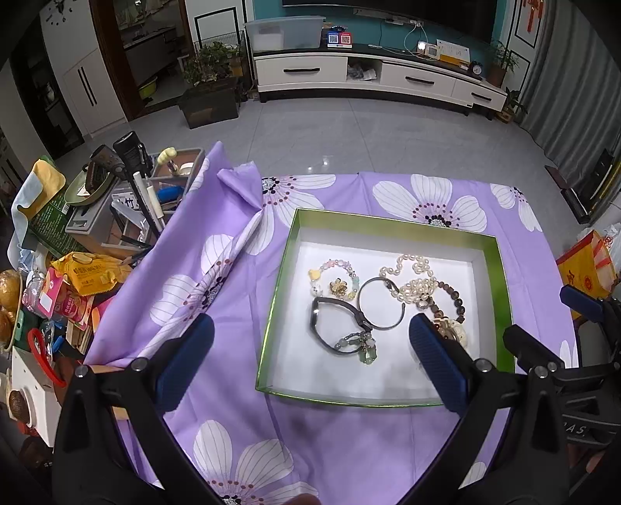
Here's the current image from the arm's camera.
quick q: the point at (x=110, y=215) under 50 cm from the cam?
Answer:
yes
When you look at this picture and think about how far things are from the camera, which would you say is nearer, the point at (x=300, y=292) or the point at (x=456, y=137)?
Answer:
the point at (x=300, y=292)
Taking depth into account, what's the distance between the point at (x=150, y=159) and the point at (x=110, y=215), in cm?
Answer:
11.5 cm
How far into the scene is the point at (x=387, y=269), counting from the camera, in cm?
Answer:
30.9 cm
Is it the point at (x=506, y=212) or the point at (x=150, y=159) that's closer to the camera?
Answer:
the point at (x=150, y=159)
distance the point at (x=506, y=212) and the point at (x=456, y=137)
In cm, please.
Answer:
126.1 cm
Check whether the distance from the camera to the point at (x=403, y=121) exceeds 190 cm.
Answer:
no
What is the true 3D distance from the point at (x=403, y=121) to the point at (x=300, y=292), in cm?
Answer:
148.4 cm
